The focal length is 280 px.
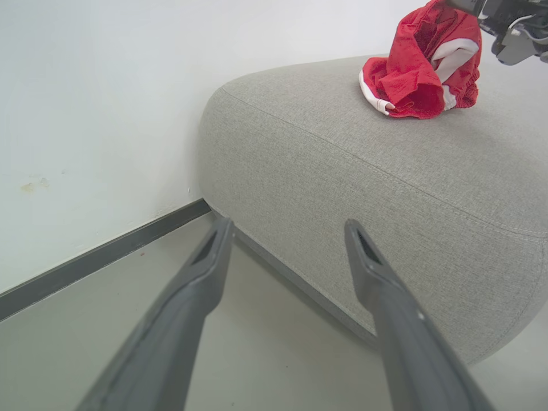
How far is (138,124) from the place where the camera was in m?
0.475

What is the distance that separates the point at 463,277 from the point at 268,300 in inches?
13.45

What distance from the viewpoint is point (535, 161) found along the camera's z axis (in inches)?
13.15

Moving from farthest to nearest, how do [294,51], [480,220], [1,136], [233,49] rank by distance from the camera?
[294,51], [233,49], [1,136], [480,220]

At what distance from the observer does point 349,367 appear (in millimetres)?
442

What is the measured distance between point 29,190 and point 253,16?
46.8 cm

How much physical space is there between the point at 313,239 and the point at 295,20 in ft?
1.596

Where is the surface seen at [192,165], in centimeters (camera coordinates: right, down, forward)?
(-17.1, -8.4, 60.3)

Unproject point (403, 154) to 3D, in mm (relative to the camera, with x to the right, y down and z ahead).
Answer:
(152, -60, 321)

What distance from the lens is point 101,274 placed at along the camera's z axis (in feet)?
1.749

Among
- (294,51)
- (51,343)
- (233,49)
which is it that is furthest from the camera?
(294,51)

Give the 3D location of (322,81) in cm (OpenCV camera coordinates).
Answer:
(7.7, -19.5, 44.1)

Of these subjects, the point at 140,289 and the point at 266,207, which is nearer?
the point at 266,207

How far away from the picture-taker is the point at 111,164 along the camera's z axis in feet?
1.558

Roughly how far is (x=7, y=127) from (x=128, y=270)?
0.304m

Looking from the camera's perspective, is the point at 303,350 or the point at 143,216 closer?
the point at 303,350

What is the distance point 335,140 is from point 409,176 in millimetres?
99

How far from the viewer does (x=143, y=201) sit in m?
0.561

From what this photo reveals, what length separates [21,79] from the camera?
1.103ft

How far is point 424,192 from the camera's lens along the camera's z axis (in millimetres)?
294

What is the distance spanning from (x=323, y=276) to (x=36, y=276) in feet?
1.578

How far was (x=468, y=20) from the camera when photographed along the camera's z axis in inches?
13.01
